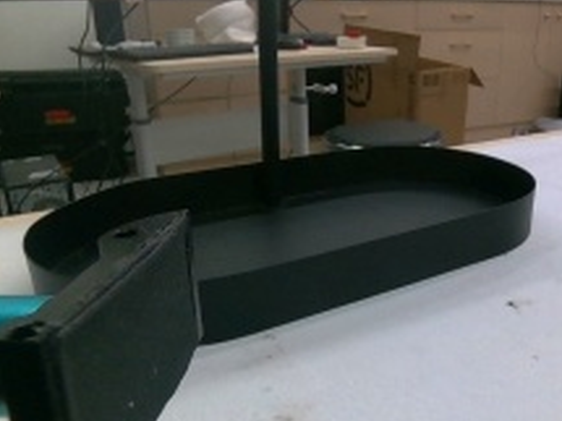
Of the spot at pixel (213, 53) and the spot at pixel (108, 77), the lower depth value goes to the spot at pixel (213, 53).
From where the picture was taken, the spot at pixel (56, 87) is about 2.63 metres away.
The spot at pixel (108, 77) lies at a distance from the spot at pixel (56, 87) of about 0.22 metres.
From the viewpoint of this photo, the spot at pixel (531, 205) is 0.32 metres away.
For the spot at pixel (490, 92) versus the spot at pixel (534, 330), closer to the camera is the spot at pixel (534, 330).
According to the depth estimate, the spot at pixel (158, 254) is 0.08 metres from the camera.
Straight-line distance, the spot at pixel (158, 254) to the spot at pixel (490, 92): 3.28 metres.
